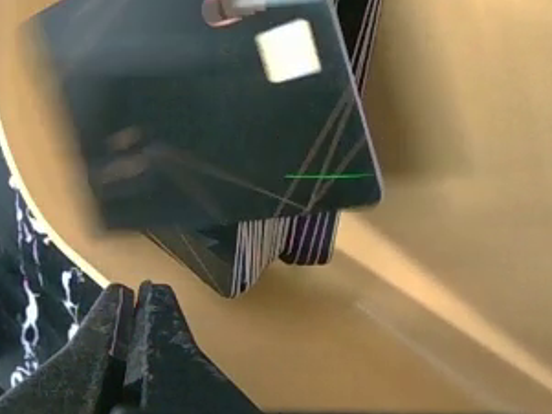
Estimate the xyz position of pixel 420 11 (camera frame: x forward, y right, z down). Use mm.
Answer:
(146, 25, -35)

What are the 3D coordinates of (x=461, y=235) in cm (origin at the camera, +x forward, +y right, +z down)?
(15.8, 3.5, 0.5)

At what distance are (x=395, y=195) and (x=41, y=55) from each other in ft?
0.275

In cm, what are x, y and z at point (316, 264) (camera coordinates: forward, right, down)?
(17.9, 0.8, 1.3)

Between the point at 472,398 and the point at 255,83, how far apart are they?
76mm

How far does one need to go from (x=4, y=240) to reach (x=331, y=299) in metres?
0.193

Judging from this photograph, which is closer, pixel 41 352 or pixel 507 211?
pixel 507 211

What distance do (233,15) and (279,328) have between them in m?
0.069

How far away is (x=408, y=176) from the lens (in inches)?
6.38

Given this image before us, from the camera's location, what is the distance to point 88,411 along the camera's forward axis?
8.1 cm

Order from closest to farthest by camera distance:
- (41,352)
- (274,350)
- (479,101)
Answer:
1. (479,101)
2. (274,350)
3. (41,352)

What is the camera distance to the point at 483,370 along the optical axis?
162mm

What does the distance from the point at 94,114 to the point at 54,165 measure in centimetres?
2.9

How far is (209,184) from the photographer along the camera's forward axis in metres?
0.159

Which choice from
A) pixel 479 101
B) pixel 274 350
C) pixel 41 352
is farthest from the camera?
pixel 41 352

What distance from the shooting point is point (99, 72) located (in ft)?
0.543

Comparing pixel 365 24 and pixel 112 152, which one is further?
pixel 112 152

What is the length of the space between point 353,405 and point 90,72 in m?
0.087

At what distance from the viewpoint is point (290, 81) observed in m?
0.139

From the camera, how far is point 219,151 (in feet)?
0.505

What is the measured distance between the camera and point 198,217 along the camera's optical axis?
0.164m

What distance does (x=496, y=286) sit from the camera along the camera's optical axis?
15.7 centimetres

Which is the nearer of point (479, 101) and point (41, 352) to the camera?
point (479, 101)
